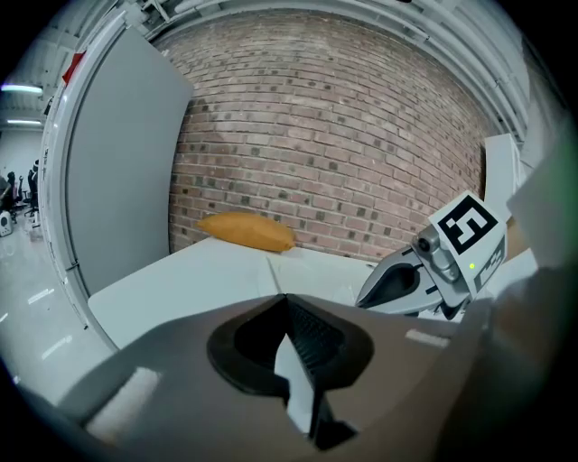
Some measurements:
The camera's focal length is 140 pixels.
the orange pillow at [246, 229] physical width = 12.5 centimeters.
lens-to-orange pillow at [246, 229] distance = 48.6 centimeters.
